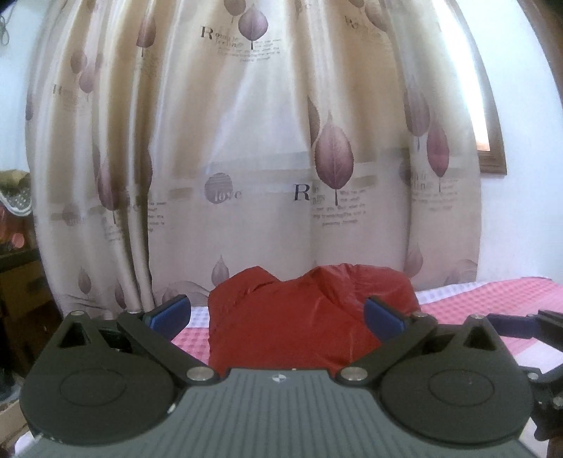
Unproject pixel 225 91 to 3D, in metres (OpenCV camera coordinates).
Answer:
(-0.127, -0.342, 0.543)

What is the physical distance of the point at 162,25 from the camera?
0.48 m

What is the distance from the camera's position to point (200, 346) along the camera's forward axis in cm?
53.2

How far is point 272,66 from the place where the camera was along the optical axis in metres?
0.52

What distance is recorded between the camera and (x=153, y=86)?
20.32 inches

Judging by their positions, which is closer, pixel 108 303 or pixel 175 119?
pixel 175 119

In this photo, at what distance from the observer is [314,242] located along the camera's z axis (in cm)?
59.6

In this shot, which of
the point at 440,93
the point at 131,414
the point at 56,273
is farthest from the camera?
the point at 56,273

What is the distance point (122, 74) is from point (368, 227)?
2.475 ft

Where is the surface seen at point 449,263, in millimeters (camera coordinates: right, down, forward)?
(447, 70, 583)

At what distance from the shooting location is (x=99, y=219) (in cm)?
60.1

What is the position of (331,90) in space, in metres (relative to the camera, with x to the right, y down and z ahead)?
(0.113, -0.320, 0.503)

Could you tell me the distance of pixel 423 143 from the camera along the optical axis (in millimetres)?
507

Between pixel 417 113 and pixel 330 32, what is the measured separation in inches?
11.09

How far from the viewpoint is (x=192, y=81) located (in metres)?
0.52

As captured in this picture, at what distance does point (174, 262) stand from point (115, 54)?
627 millimetres

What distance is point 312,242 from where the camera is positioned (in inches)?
23.59

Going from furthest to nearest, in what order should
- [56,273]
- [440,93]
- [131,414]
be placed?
1. [56,273]
2. [440,93]
3. [131,414]

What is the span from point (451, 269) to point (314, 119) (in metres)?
0.51

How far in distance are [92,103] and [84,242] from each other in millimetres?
411

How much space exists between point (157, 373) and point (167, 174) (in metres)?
0.59

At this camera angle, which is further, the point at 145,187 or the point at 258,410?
the point at 145,187
